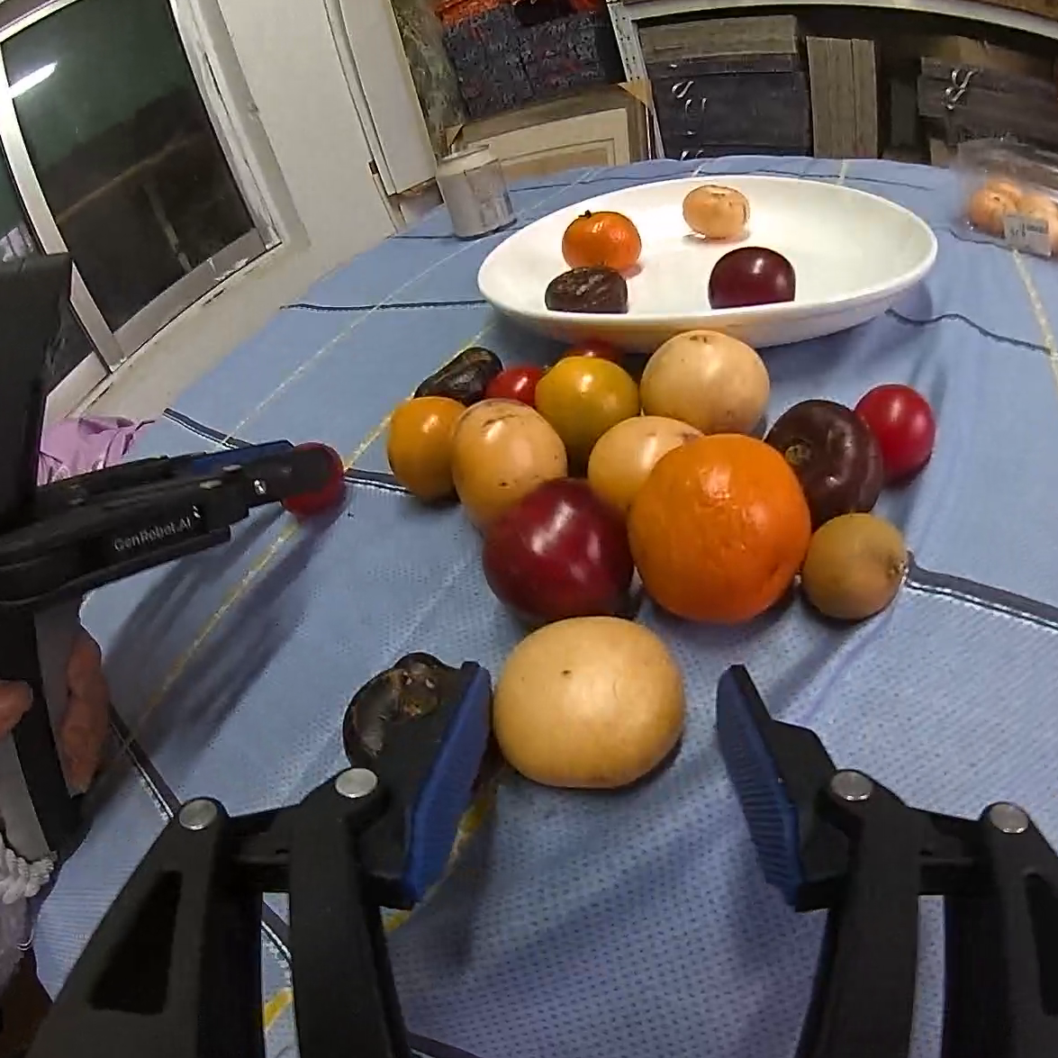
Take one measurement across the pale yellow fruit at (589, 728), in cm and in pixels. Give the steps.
Real size: about 3.9 cm
Edges: (589, 617), (589, 789)
Apparent size = 789 - 617 = 172 px
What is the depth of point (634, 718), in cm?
11.0
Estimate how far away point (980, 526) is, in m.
0.147
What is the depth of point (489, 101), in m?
1.264
